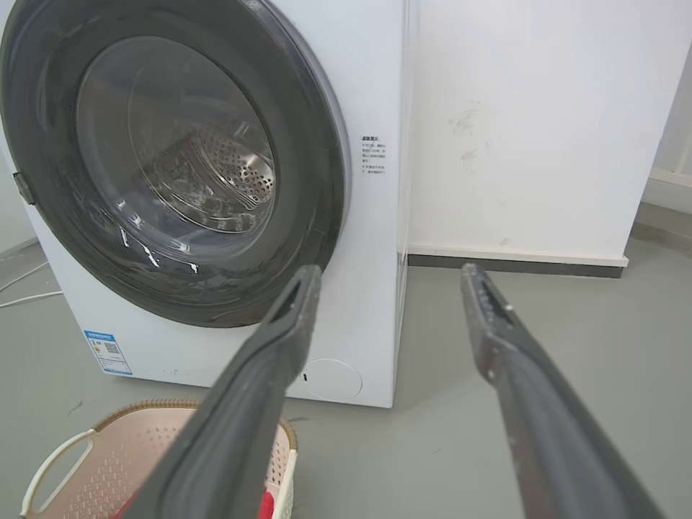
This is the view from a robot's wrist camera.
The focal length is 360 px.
Query: distance from camera to the spot at (417, 485)?
[A] 56 centimeters
[B] 114 centimeters
Result: A
Query: distance from camera to the spot at (631, 108)?
[A] 124 centimeters
[B] 82 centimeters
[C] 36 centimeters
[D] 54 centimeters
Result: B
Query: distance from camera to the spot at (439, 426)?
[A] 65 centimeters
[B] 105 centimeters
Result: A
Query: distance from camera to the spot at (551, 176)?
[A] 54 centimeters
[B] 96 centimeters
Result: B
